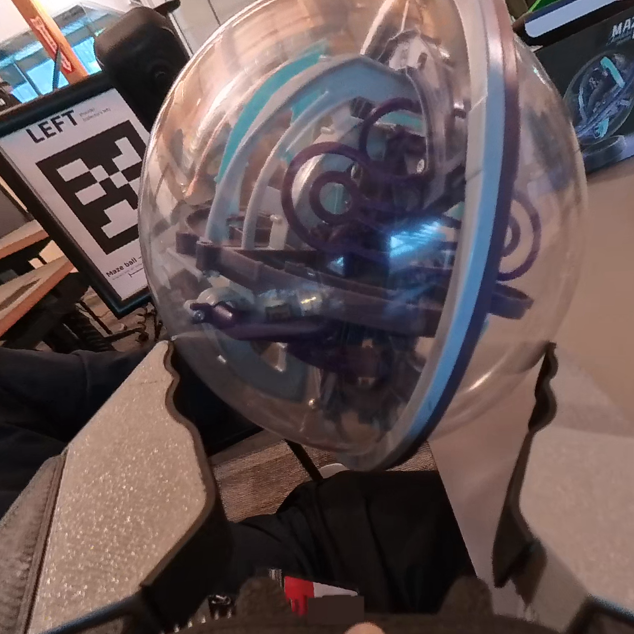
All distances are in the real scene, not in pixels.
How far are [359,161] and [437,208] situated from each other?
0.85 inches

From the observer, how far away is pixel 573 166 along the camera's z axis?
102 mm

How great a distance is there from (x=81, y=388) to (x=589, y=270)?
52.7 centimetres

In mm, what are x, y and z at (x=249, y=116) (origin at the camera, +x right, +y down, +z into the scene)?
(-15, -48, 110)

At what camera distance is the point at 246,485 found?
54.84 inches

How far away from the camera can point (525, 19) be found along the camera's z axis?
45.6cm

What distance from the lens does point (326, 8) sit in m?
0.114

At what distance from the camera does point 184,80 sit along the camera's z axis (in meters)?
0.124

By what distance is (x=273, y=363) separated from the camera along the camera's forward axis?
10.9cm

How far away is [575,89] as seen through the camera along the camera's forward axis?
48.9 cm

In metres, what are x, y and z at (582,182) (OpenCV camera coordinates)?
(0.072, -0.035, 0.106)

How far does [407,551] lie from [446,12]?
0.449m

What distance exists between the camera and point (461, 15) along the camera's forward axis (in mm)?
94

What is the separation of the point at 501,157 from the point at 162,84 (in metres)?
0.252

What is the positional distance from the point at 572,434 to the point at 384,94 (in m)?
0.089

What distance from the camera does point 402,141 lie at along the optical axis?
0.097 meters

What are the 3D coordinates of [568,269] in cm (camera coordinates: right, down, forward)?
(6.7, -1.2, 10.2)
